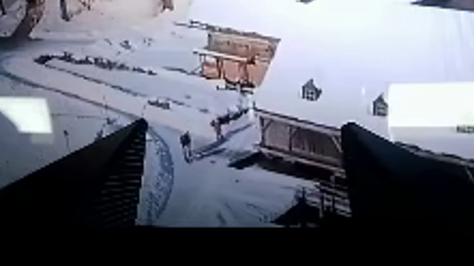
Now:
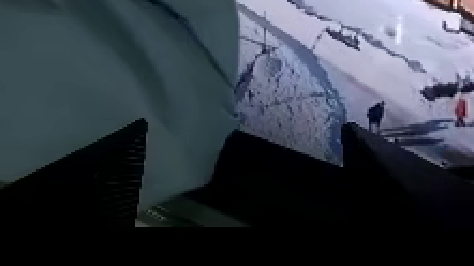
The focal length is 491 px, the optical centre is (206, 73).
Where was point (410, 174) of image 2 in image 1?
on the gripper
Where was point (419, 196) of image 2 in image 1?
on the gripper
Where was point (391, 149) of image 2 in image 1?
on the gripper
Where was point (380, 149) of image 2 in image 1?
on the gripper
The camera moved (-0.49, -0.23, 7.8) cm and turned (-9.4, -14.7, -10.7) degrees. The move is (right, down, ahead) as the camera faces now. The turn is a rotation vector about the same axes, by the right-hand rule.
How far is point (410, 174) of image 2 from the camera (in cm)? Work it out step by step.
Match in image 1: it moves with the camera, so can't triangulate
Depth by eye ≈ 13.2 cm
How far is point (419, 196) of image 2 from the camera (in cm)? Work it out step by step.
Match in image 1: it moves with the camera, so can't triangulate
Depth by eye ≈ 12.5 cm
